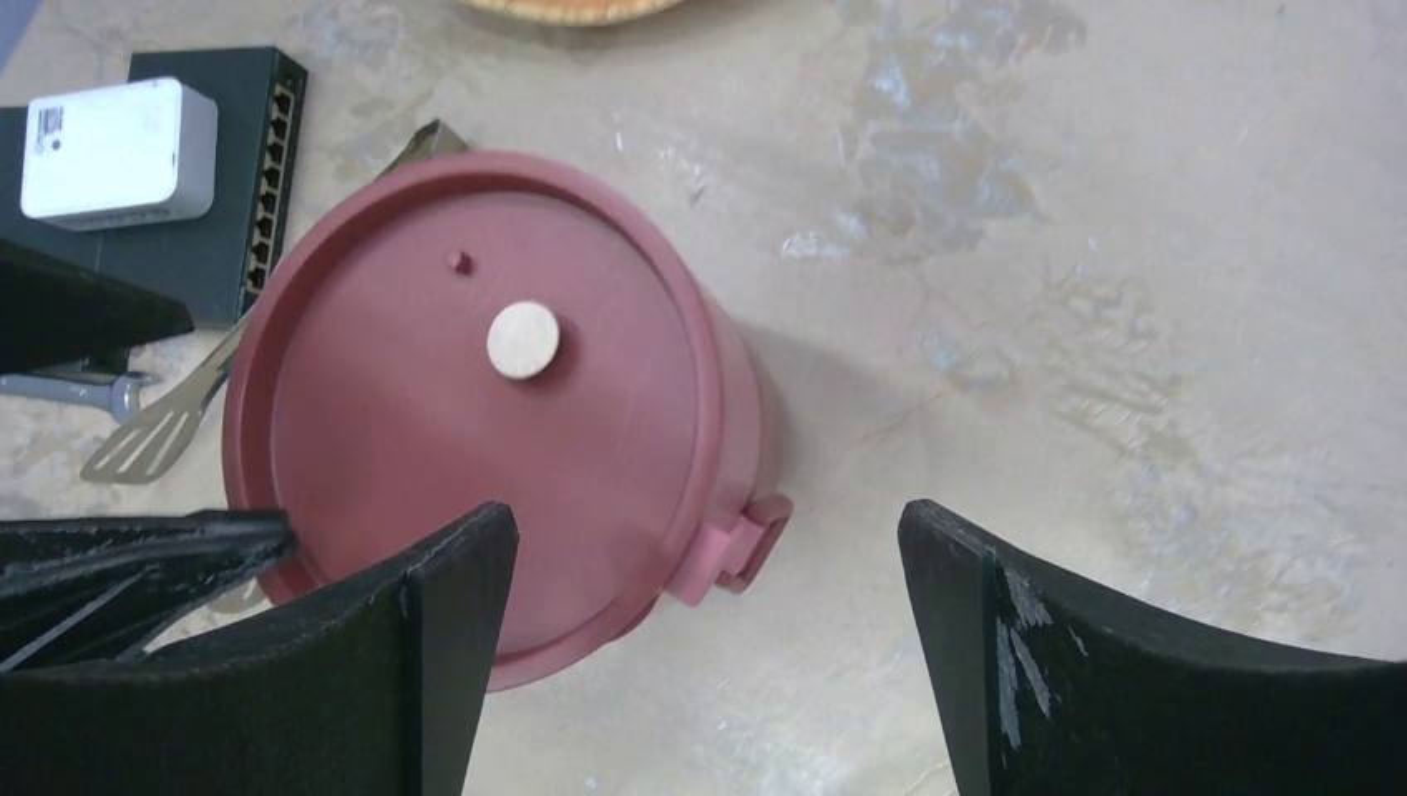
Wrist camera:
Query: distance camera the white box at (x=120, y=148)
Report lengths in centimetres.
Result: I'd say 38.9 centimetres.
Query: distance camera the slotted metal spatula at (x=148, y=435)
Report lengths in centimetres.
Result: I'd say 41.2 centimetres.
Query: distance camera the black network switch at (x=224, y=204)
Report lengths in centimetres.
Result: I'd say 40.6 centimetres.
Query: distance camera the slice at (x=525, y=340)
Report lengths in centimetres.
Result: I'd say 19.5 centimetres.
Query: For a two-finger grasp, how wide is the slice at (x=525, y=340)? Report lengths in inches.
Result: 0.9 inches
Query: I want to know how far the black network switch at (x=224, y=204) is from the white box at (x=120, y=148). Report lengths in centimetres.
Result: Straight line: 5.5 centimetres.
